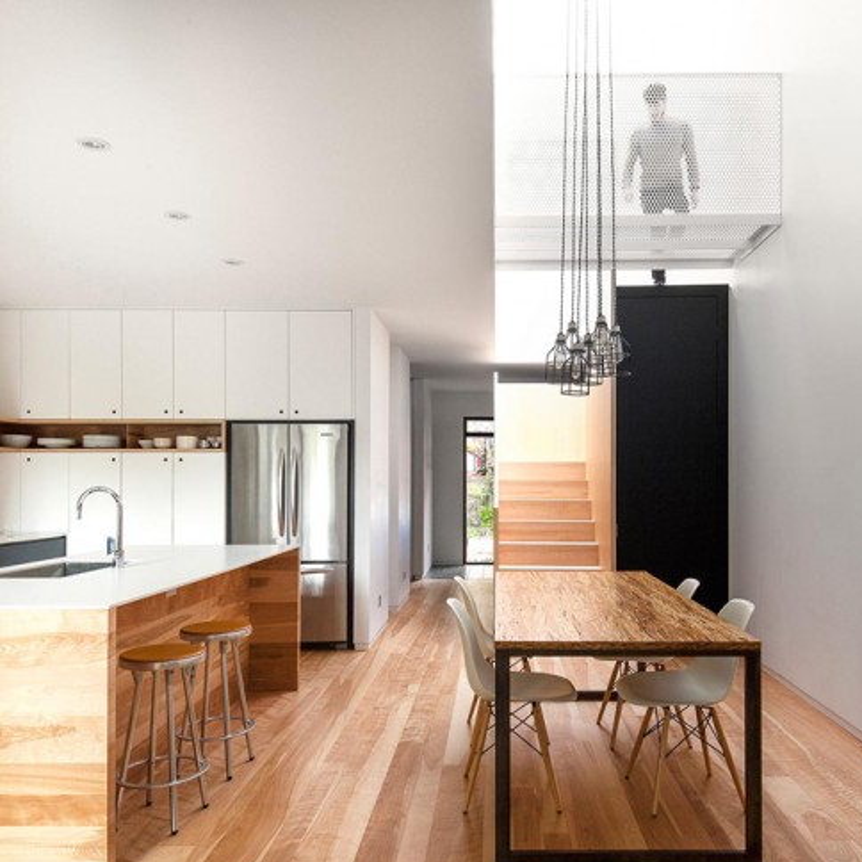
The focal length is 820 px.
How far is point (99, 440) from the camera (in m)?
6.227
